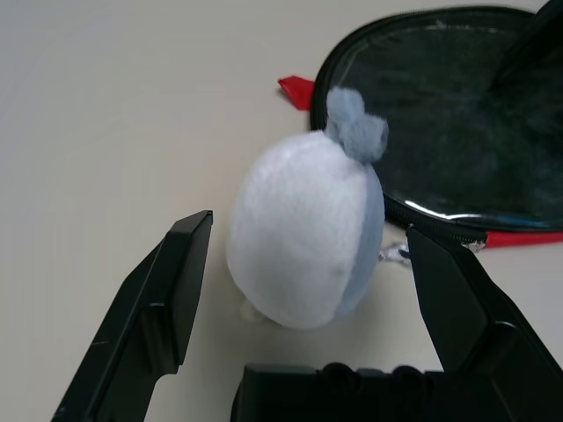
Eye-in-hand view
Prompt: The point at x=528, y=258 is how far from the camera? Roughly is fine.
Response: Estimated at 8 inches.

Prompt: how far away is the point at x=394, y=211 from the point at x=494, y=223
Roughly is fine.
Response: Best guess: 2 inches.

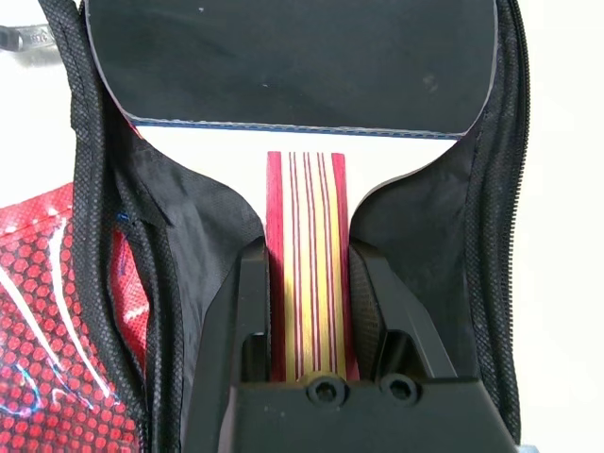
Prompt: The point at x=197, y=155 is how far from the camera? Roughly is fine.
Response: Estimated at 5 inches.

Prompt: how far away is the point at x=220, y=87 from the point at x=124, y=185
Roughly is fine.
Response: Best guess: 2 inches.

